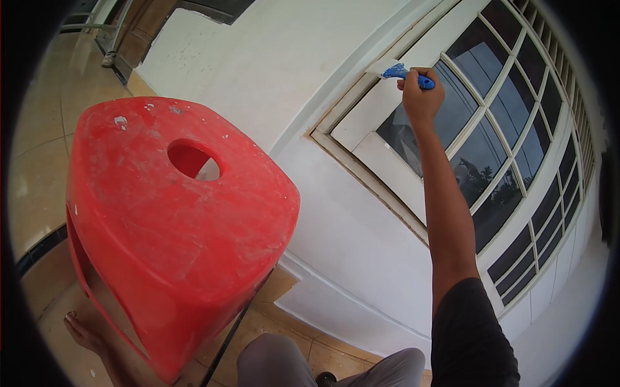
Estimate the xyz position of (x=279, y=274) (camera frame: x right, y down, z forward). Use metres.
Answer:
(-0.112, 0.276, 0.674)

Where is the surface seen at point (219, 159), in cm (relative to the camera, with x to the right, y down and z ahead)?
(-10.1, -4.2, 20.1)

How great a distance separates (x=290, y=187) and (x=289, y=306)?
2.202 feet

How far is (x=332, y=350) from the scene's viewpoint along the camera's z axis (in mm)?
815

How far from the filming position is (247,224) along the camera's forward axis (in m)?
0.15

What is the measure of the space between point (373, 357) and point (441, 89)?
1.37 meters

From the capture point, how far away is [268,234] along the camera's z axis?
0.521ft

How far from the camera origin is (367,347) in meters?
0.81

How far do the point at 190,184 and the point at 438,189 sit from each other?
333 millimetres

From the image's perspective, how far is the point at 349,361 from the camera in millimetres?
794

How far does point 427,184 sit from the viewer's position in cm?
30.2

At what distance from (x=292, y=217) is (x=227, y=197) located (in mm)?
72

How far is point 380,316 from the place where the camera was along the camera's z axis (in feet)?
2.30

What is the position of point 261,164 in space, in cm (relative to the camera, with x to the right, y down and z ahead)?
(-6.3, -4.2, 24.7)

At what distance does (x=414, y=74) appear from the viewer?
0.26 metres

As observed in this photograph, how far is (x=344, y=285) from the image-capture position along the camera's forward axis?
2.180 ft

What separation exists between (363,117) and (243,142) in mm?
313

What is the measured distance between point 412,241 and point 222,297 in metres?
0.62
